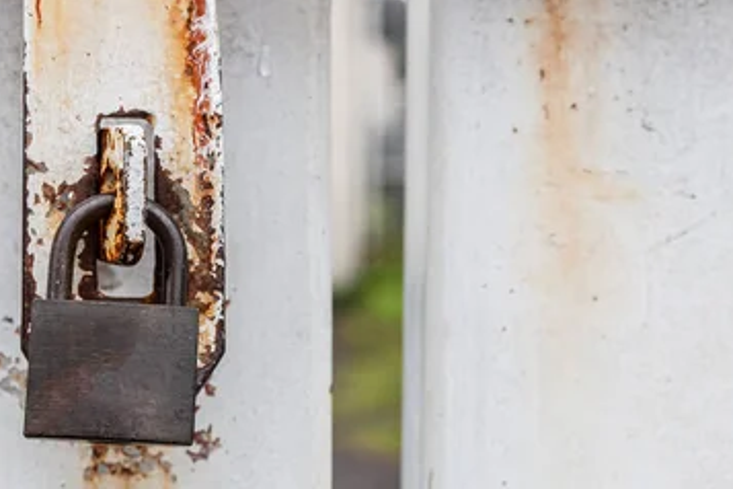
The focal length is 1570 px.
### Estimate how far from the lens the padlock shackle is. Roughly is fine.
470 millimeters

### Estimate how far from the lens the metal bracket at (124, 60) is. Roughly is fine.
488 millimeters

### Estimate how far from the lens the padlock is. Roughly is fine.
454 millimeters

